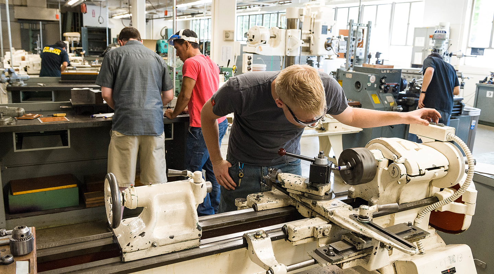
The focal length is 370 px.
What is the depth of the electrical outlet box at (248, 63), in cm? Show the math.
Edge pixels: (247, 53), (247, 72)
Physical size ≈ 17.0 cm
Size in pixels = 72 - 53 = 19 px
Depth = focal length · physical size / size in pixels = 370 · 17.0 / 19 = 331.1 cm
